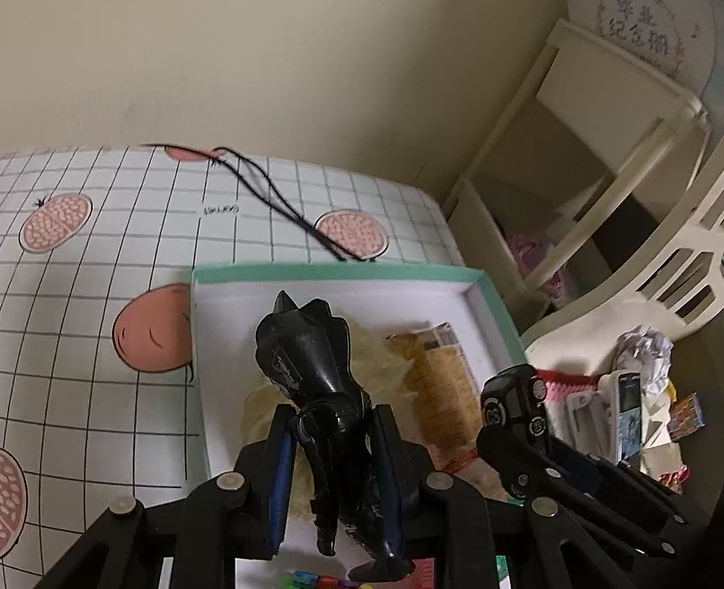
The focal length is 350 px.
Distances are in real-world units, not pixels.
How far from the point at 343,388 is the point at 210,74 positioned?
1.213 feet

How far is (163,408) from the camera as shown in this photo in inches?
6.54

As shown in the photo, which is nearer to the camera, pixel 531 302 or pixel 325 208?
pixel 325 208

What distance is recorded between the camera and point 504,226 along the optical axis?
1.721ft

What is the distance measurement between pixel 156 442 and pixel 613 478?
0.239 meters

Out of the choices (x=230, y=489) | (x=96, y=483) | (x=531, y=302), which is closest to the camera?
(x=230, y=489)

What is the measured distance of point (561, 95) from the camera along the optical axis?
1.030ft

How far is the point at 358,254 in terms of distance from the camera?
299 millimetres

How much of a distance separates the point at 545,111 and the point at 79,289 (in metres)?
0.541

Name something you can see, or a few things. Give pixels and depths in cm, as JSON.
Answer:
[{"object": "worktop", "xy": [44, 298], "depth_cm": 16.6}]

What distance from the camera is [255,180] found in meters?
0.309

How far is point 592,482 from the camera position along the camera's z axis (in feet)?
0.423

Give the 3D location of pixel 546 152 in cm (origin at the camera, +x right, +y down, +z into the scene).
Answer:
(27.9, -21.6, 45.2)

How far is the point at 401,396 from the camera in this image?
0.182 m

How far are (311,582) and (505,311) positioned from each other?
0.778 ft

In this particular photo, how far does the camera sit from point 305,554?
0.146 m

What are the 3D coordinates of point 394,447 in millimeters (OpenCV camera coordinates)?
(10, 42, 92)

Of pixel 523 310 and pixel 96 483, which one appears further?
pixel 523 310
